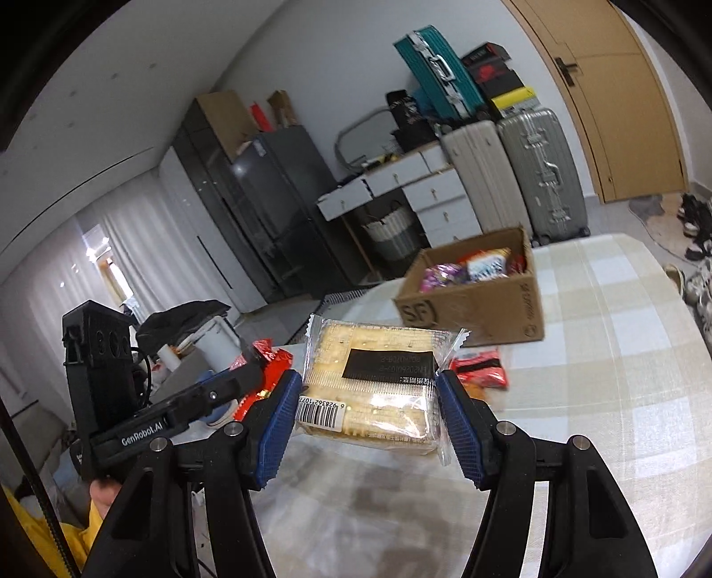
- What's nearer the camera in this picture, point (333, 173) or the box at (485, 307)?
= box at (485, 307)
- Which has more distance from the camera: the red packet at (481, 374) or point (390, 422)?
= red packet at (481, 374)
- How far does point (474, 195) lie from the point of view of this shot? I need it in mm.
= 1483
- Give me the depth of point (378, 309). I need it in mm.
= 681
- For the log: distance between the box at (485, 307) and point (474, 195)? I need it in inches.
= 55.9
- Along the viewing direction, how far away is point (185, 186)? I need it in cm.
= 266.8
